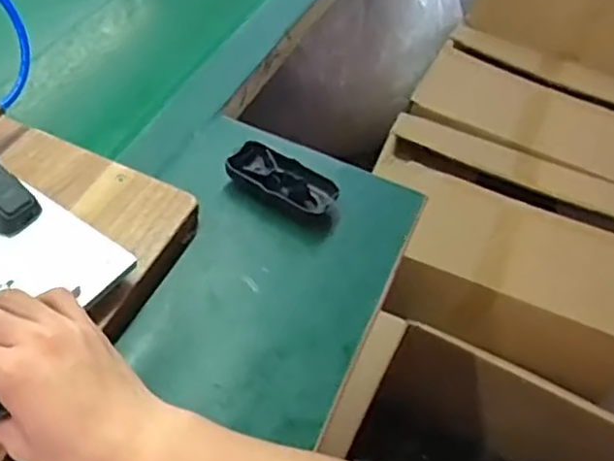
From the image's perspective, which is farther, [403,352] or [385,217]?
[403,352]

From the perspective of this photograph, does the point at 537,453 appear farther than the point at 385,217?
Yes

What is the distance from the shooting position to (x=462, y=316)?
3.858 ft

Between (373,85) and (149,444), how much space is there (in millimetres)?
1220

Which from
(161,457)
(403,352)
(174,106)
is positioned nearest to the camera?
(161,457)

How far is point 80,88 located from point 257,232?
277 mm

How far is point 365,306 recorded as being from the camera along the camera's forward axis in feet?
1.98

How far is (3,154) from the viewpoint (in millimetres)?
607

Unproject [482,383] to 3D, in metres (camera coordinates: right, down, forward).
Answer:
(0.266, 0.237, 1.075)

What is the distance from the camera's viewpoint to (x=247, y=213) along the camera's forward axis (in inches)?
25.55

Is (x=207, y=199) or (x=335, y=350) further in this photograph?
(x=207, y=199)

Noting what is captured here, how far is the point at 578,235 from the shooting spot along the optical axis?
3.782ft

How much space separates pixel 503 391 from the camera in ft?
3.50

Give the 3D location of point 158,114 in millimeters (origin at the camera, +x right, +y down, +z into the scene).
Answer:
(-164, -127, 720)

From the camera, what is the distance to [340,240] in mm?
645

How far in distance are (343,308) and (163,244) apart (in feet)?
0.55

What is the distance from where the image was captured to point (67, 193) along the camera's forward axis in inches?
23.18

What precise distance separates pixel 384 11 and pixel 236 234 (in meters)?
0.96

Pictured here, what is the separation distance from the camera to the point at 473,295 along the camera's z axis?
1151 mm

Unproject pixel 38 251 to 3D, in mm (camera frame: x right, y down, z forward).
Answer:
(-215, 17, 515)

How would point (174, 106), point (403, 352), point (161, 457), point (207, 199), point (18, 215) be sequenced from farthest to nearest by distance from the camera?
1. point (403, 352)
2. point (174, 106)
3. point (207, 199)
4. point (18, 215)
5. point (161, 457)

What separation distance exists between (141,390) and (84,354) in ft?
0.13

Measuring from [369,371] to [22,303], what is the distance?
2.259ft
